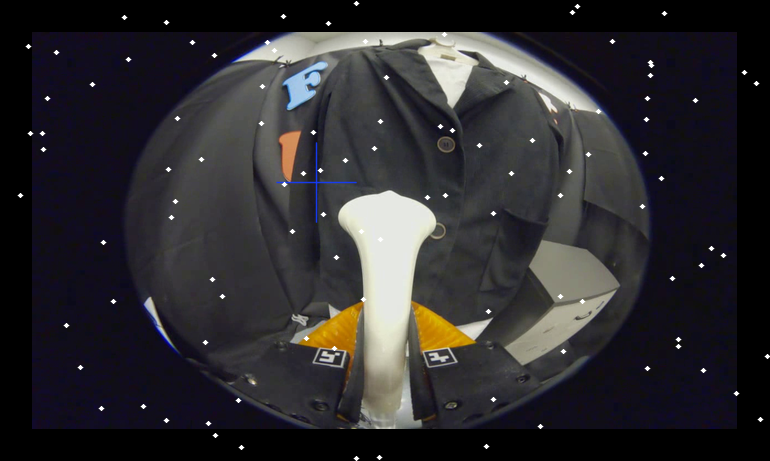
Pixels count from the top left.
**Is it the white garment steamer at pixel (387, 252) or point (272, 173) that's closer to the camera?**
The white garment steamer at pixel (387, 252).

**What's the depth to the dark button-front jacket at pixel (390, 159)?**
Approximately 194 mm.

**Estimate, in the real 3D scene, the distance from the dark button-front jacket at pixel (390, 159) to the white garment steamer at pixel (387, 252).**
Approximately 134 mm.

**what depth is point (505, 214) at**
Approximately 200 mm.

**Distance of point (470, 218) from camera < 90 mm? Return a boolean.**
False

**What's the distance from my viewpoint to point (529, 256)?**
Approximately 220 mm.

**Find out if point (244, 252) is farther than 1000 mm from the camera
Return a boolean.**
False

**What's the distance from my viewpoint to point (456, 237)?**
Approximately 216 mm.

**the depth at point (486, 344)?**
Approximately 60 mm.

